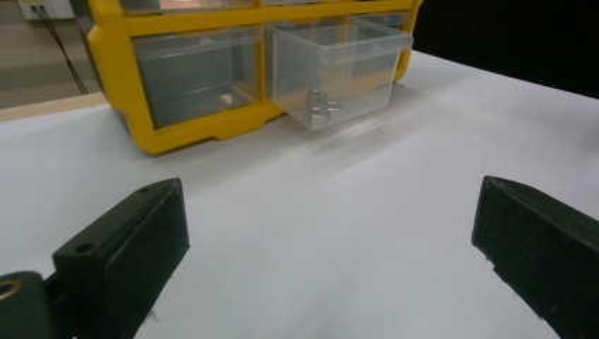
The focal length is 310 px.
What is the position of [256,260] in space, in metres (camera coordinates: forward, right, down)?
(0.203, -0.029, 0.060)

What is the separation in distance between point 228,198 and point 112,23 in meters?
0.150

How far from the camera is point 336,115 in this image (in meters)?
0.304

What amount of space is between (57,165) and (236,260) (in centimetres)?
19.5

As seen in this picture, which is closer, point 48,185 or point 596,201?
point 48,185

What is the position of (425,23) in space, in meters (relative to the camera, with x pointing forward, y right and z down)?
(0.749, 0.311, -0.361)

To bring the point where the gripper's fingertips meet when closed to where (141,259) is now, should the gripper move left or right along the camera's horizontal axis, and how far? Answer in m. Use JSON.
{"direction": "left", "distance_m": 0.044}

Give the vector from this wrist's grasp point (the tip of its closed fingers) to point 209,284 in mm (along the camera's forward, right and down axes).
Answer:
(73, -64, 63)

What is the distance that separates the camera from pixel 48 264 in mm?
190

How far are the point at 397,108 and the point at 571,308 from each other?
1.208 ft

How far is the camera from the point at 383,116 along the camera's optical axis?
383mm

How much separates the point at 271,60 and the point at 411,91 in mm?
248

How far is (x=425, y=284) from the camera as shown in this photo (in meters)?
0.197

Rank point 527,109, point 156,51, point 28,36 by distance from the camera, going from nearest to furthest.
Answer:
point 156,51 → point 527,109 → point 28,36

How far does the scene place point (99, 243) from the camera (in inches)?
2.29

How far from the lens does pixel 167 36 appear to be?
9.80 inches

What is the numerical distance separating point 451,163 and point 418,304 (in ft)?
0.566

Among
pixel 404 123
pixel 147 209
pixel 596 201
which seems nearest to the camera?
pixel 147 209

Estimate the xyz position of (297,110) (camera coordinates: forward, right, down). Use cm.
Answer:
(30.5, -0.2, -5.8)

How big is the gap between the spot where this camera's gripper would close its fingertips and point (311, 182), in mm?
157

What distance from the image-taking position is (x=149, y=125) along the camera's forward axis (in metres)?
0.264

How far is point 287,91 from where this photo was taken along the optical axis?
305 millimetres

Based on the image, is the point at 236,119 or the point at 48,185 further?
the point at 236,119

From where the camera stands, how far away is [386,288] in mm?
192

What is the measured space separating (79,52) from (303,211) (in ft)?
4.123

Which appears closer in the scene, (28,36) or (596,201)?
(596,201)

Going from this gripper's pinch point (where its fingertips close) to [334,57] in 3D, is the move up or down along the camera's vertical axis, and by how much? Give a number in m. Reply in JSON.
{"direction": "up", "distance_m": 0.099}
